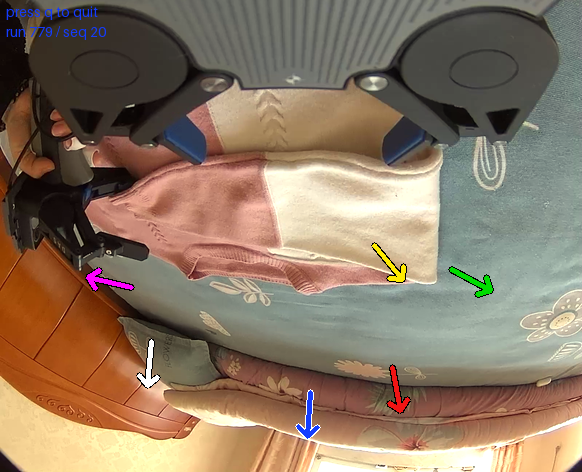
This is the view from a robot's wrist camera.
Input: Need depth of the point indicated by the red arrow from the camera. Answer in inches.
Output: about 23.8 in
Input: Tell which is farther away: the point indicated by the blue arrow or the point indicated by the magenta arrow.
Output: the point indicated by the magenta arrow
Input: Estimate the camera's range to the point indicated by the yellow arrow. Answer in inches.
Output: about 10.8 in
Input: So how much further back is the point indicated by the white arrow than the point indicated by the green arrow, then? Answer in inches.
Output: about 29.6 in
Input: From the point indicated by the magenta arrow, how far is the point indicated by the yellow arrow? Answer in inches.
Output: about 39.1 in
